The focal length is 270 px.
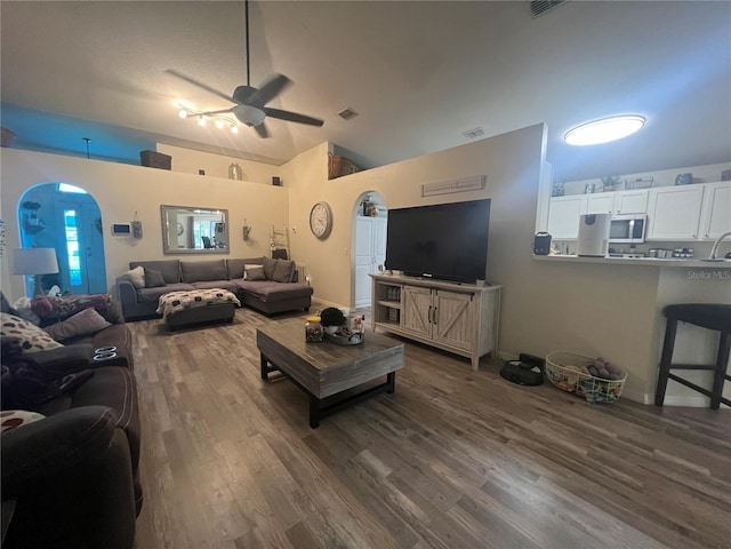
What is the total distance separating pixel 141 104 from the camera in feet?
12.8

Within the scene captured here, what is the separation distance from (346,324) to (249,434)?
3.23 feet

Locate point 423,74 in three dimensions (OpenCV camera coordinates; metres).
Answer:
(0.63, -2.19, 3.00)

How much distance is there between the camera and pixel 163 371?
2.65 m

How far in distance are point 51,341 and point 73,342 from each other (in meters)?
0.59

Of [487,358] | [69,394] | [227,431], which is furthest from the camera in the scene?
[487,358]

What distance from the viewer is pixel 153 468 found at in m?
1.53

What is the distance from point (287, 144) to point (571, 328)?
5.45m

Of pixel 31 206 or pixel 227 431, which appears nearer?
pixel 227 431

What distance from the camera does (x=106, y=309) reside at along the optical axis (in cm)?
254

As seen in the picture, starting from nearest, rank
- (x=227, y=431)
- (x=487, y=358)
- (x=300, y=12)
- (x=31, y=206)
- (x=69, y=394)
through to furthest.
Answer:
(x=69, y=394) < (x=227, y=431) < (x=300, y=12) < (x=487, y=358) < (x=31, y=206)

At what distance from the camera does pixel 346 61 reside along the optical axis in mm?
2889

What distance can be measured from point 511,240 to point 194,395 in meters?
3.38

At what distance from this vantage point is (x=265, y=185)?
6.25m

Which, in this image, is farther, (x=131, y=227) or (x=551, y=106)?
(x=131, y=227)

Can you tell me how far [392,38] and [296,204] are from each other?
4.23 m

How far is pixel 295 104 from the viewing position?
3775 millimetres

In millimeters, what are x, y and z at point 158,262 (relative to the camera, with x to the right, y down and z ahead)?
(-3762, -218, 4957)

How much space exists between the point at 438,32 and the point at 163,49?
2.76 m

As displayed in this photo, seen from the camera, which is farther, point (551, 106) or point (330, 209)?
point (330, 209)

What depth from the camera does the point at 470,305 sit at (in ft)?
9.29

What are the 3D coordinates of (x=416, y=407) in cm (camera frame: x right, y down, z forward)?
(40, 104, 214)

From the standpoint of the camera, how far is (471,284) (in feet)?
9.69
